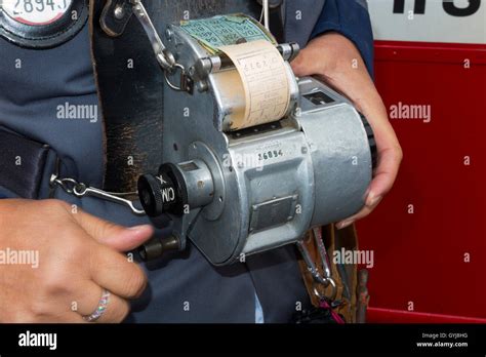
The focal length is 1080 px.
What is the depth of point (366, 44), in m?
0.917
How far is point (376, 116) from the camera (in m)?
0.845
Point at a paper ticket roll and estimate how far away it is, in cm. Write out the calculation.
Location: (259, 83)
Endpoints: (255, 41), (265, 123)
Size in pixels = sqrt((265 - 255)^2 + (123 - 41)^2) = 83 px
Real size: about 5.3 cm
Distance = focal length * real size / size in pixels = 1080 * 5.3 / 83 = 69.0 cm
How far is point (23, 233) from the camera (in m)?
0.691
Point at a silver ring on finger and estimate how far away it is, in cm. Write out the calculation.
Location: (98, 308)
Endpoints: (89, 321), (109, 291)
Size in pixels = sqrt((109 - 89)^2 + (321 - 291)^2) = 36 px
Real size: about 2.3 cm
Distance = focal length * real size / size in pixels = 1080 * 2.3 / 36 = 69.0 cm
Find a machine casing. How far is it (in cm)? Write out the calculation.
Location: (261, 160)
Endpoints: (165, 121), (362, 201)
Size in pixels = sqrt((362 - 165)^2 + (201 - 121)^2) = 213 px
Real size: about 14.3 cm
Distance = focal length * real size / size in pixels = 1080 * 14.3 / 213 = 72.5 cm
